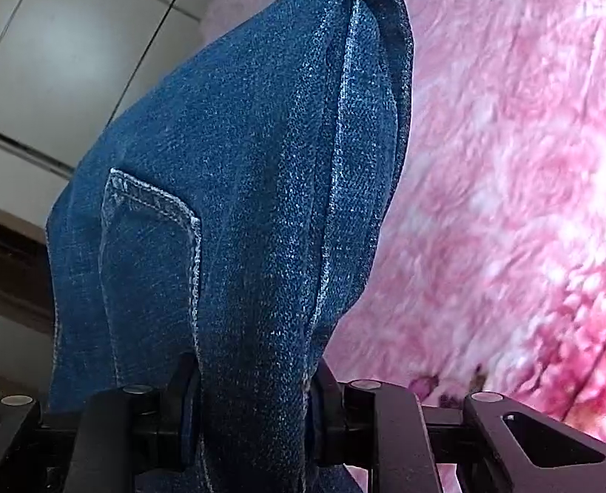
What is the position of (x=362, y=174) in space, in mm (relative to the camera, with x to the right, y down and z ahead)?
(11, -13, 100)

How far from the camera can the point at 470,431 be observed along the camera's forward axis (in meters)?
0.09

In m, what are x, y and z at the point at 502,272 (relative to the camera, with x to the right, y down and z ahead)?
(0.196, 0.026, 0.520)

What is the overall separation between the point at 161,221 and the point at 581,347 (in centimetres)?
40.7

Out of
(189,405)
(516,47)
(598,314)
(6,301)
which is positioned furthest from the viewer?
(6,301)

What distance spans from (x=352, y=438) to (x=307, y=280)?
0.095 feet

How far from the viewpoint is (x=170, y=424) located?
0.09 meters

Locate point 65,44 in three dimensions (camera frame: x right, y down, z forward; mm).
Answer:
(-1014, -873, 2127)

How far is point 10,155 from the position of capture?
2.17 meters

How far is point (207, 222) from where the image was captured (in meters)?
0.10

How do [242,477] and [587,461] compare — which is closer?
[587,461]

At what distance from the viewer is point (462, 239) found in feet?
1.94

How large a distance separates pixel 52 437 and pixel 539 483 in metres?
0.07

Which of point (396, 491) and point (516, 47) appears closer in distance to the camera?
point (396, 491)

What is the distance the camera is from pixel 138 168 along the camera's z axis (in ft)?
0.39

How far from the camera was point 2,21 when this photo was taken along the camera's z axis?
79.69 inches

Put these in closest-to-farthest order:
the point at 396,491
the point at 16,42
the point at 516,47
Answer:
the point at 396,491, the point at 516,47, the point at 16,42

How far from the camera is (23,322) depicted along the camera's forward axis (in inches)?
124.45

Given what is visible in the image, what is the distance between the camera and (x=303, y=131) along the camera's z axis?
0.310 feet

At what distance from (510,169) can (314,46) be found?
1.715 feet

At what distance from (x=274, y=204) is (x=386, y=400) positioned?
0.128ft

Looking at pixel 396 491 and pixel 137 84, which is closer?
pixel 396 491

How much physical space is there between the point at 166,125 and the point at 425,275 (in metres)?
0.54
